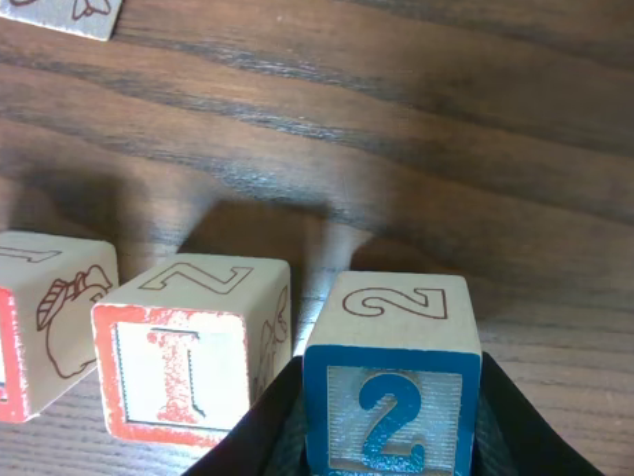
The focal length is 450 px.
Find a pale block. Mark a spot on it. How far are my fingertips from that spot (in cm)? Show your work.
Where the fingertips would meet: pixel (381, 390), depth ≈ 9.5 cm
Pale block: pixel (191, 332), depth ≈ 8.1 cm
Forward = object depth - fingertip depth = 8.1 - 9.5 = -1.4 cm
Right of the fingertips ≈ -3.4 cm
Down from the fingertips ≈ -1.6 cm
Distance = √(forward² + right² + down²) = √((-1.4)² + (-3.4)² + (-1.6)²) = 4.0 cm
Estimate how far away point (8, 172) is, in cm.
10.8
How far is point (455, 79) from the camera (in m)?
0.10
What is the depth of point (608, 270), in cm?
10.3
